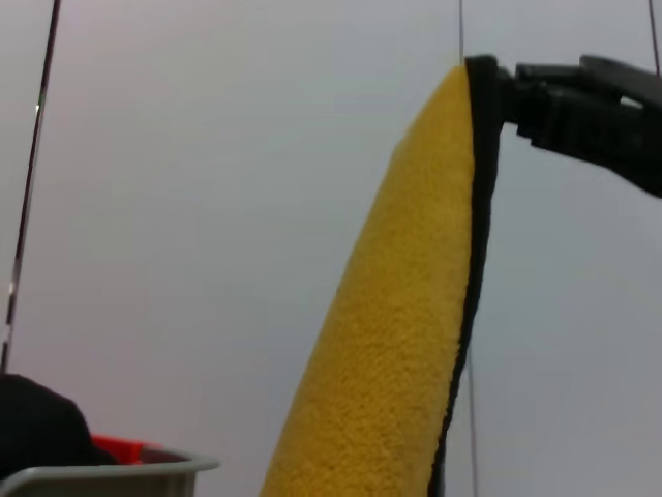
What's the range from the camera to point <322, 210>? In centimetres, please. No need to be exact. Relative to the camera, point <322, 210> sits at a depth of 51 cm.
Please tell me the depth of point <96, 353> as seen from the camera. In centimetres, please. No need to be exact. In camera coordinates, point <96, 353> has a depth of 42 cm.
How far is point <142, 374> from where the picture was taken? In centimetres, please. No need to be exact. Seen from the camera, point <142, 374> lies at a depth of 43 cm.
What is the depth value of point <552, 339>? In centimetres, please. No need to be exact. Along the camera's viewing axis, point <552, 339> is 60 cm out.
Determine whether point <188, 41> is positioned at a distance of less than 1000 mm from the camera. Yes.
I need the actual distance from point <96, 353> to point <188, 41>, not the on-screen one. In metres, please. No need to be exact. The actual distance between point <96, 353> and point <188, 41> is close to 0.24 m.
